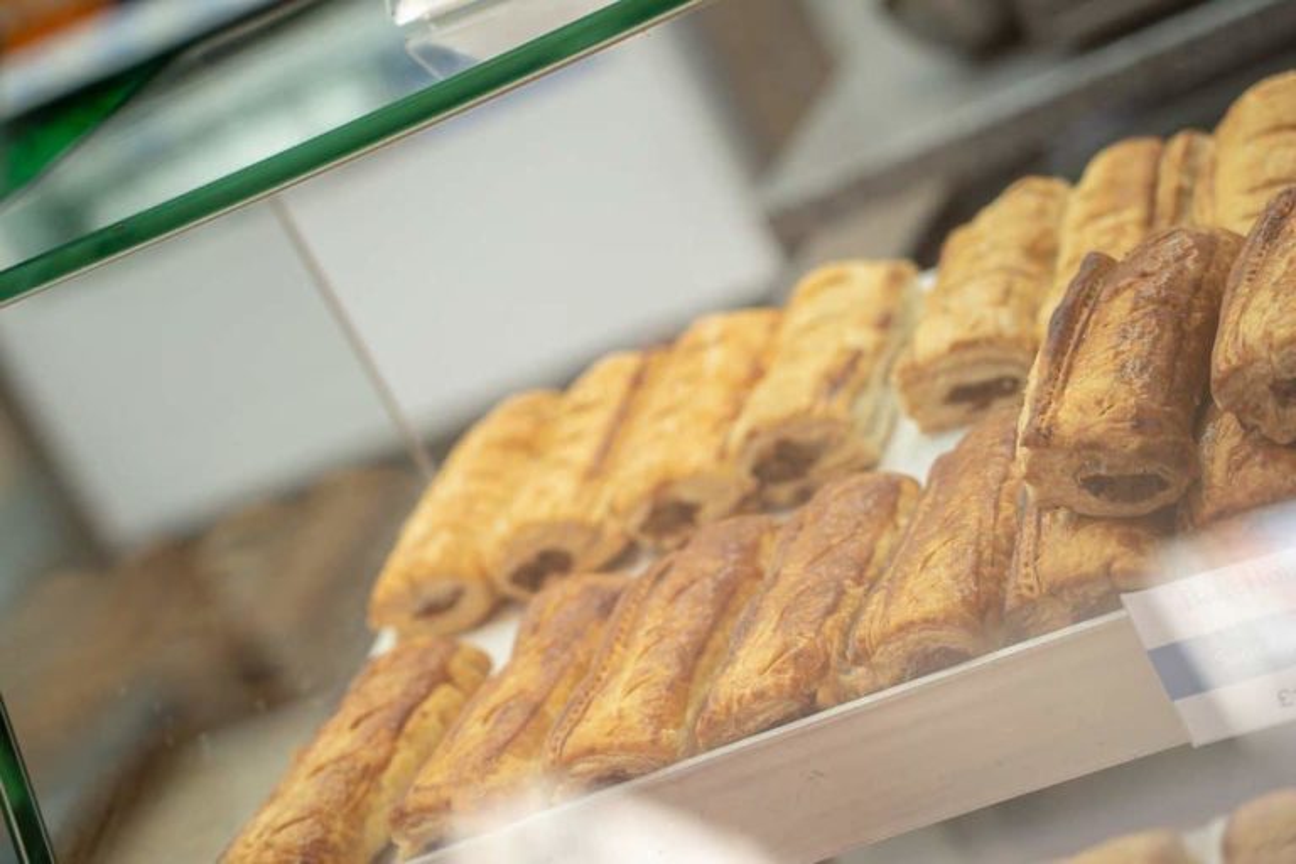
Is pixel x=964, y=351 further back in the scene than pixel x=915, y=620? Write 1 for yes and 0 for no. 1
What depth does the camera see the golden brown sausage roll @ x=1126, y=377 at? 83.3 cm
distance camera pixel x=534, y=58 81.4 cm
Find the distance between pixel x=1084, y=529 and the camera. 83.0 cm
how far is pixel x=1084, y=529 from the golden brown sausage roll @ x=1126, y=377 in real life 5.5 cm
